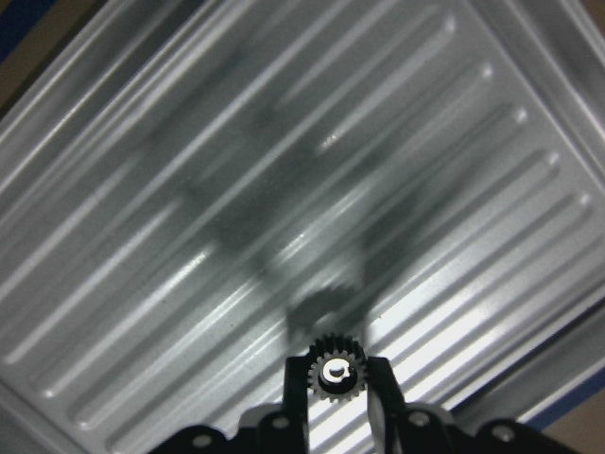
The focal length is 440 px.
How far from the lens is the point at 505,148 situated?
0.148 metres

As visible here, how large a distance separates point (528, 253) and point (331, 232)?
7.1 cm

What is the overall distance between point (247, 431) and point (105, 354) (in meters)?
0.081

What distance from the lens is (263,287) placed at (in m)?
0.160

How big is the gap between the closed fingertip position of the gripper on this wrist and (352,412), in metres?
0.022

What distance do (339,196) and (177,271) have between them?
0.065 metres

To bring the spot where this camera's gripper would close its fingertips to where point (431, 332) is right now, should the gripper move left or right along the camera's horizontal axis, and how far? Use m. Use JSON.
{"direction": "right", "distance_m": 0.036}

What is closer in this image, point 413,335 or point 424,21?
point 424,21

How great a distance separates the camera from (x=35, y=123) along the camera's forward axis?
147 millimetres

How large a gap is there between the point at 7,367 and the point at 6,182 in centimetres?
7.3

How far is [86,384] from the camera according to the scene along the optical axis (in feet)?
0.560

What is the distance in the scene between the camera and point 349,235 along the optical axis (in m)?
0.156

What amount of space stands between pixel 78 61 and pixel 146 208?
0.052m

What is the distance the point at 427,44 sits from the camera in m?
0.140

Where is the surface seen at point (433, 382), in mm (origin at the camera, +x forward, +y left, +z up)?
(170, -50, -60)

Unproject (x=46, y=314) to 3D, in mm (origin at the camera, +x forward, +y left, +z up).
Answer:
(164, 96, -33)

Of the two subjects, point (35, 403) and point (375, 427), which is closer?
point (375, 427)

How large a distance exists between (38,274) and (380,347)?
0.423ft

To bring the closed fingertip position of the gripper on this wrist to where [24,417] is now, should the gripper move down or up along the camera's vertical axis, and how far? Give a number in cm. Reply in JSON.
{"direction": "down", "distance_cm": 1.9}

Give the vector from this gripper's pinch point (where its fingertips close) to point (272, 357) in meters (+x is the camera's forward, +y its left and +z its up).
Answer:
(0.007, 0.024, 0.008)

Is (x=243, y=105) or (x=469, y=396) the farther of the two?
(x=469, y=396)

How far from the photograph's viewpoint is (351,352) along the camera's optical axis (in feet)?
0.503

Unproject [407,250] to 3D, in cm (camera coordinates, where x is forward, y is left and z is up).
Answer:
(15.7, -3.7, -0.8)

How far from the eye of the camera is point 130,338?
0.166m

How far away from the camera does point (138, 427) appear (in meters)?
0.176
